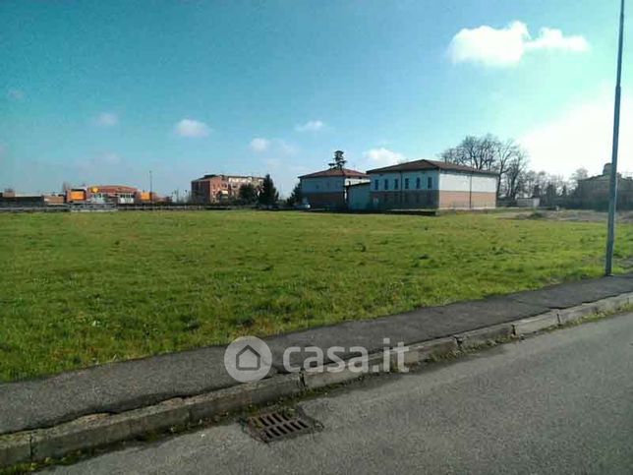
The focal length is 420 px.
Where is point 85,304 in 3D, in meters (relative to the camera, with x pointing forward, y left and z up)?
(7.12, 3.92, -1.13)

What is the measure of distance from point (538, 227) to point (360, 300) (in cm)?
2749

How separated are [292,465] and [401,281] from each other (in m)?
6.52

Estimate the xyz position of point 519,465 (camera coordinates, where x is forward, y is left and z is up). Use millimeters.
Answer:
(3023, -1457, -1637)

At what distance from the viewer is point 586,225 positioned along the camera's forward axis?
33094 millimetres

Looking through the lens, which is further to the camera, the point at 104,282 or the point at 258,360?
the point at 104,282

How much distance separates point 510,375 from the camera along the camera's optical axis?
4.70m

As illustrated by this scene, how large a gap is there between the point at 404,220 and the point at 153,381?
3621 cm

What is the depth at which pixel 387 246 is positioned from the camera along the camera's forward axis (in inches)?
653

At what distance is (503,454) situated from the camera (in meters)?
3.16

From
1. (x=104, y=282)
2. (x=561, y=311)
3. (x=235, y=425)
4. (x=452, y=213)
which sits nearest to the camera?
(x=235, y=425)

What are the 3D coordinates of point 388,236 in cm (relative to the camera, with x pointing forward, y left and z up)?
(2141, -367, 5)

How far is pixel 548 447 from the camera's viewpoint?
3240 mm

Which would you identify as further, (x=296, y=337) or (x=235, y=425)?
(x=296, y=337)

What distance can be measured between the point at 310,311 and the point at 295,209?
71409 millimetres

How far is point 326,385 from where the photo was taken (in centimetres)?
445

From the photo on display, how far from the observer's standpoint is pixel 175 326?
5.96m

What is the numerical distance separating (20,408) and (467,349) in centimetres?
490

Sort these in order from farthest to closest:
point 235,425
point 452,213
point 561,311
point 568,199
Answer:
point 568,199 > point 452,213 > point 561,311 > point 235,425

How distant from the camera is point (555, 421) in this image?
12.0ft

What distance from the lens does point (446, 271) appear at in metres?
10.5

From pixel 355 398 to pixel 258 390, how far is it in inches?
37.2

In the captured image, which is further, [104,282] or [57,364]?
[104,282]
